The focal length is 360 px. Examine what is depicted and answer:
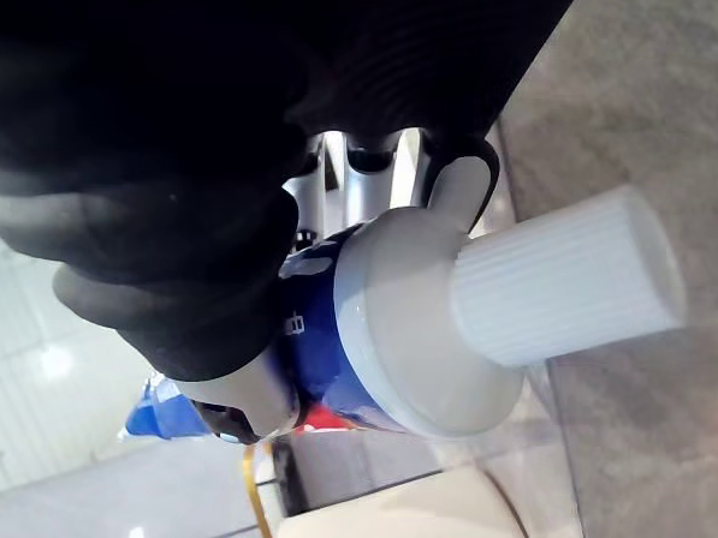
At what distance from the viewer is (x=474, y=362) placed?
75 millimetres

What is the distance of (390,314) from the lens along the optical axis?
0.235 ft

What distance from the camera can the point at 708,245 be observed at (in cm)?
11.8

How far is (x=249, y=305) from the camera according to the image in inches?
2.62

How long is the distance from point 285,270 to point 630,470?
0.14 meters

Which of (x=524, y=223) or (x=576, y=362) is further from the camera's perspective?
(x=576, y=362)

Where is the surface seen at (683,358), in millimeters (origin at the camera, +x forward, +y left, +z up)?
(122, -108, -30)

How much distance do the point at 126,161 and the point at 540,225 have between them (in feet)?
0.22

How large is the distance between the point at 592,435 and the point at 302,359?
0.11 metres

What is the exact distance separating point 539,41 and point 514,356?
5.8cm

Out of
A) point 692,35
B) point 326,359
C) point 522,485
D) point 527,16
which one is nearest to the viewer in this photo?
point 527,16

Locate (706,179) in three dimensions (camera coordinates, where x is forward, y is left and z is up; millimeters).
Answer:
(116, -108, 28)

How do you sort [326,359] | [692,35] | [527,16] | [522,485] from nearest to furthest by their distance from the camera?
[527,16]
[326,359]
[692,35]
[522,485]

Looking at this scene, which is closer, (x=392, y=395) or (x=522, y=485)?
(x=392, y=395)

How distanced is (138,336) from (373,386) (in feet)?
0.15

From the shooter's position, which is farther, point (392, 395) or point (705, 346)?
point (705, 346)

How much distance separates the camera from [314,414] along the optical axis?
3.80 inches

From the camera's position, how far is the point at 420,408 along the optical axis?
7.2 centimetres

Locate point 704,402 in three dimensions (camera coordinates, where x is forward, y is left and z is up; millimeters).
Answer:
(124, -118, -46)

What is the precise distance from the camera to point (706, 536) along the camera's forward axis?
0.429 ft

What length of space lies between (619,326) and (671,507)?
12.3cm

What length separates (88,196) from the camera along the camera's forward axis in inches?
1.72

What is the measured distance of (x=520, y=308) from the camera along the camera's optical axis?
2.67 inches
